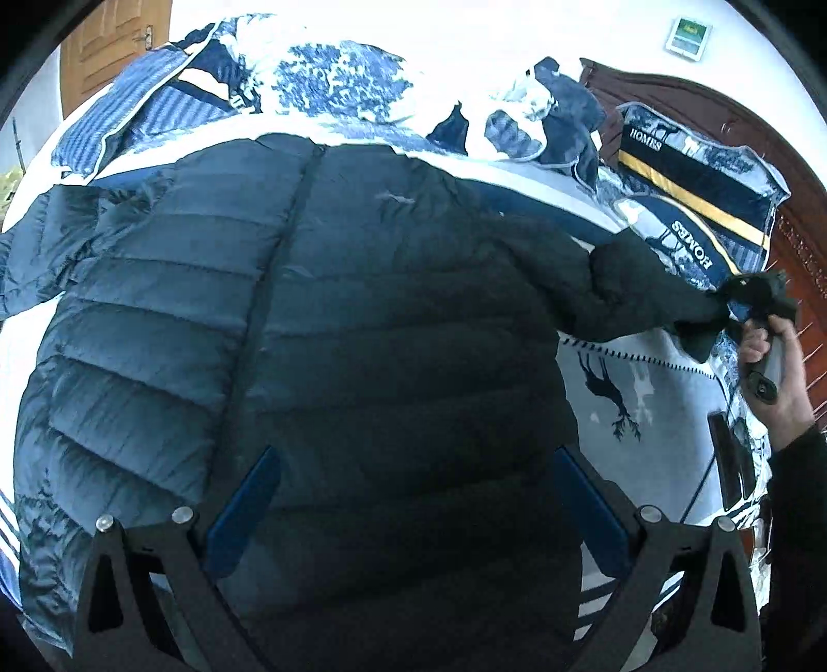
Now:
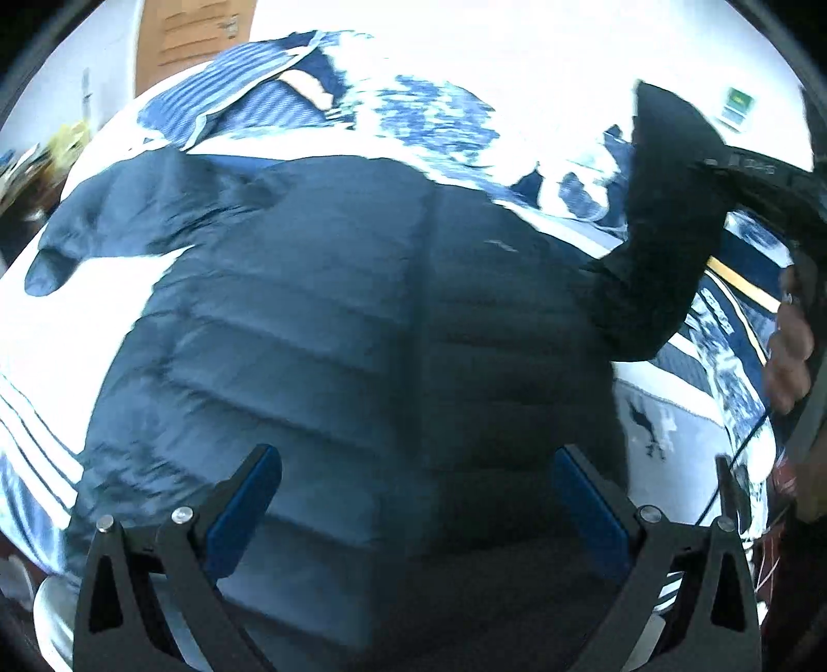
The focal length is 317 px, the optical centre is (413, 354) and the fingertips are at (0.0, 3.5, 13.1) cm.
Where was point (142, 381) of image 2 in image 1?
[35, 433]
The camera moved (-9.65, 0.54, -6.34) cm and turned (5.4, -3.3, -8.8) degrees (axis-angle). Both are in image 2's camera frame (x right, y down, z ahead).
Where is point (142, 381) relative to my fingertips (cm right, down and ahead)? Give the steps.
Same point in image 1: (35, 433)
Lens distortion: too large to triangulate
Depth by eye ≈ 17.3 cm
Right of the camera ≈ -20.5 cm
Down from the camera ≈ 2.1 cm
Offset = (right, down, depth) − fingertips = (-20.5, 2.1, 17.3) − (0.0, 3.5, 13.1) = (-20.5, -1.4, 4.2) cm
Is that point where the fingertips would close? no
